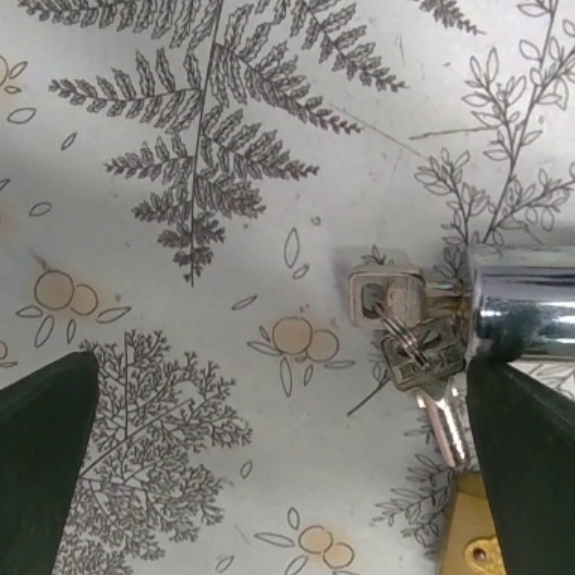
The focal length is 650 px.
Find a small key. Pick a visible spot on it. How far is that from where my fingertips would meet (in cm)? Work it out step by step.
Where the fingertips would meet: pixel (282, 365), depth ≈ 14.9 cm
Small key: pixel (423, 366), depth ≈ 15.4 cm
Ahead = object depth - fingertip depth = 15.4 - 14.9 = 0.5 cm
Right of the fingertips ≈ 3.3 cm
Down from the fingertips ≈ 0.1 cm
Total distance = √(ahead² + right² + down²) = √(0.5² + 3.3² + 0.1²) = 3.3 cm
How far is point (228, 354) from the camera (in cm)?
15.9
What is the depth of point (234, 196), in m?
0.146
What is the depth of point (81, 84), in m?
0.142
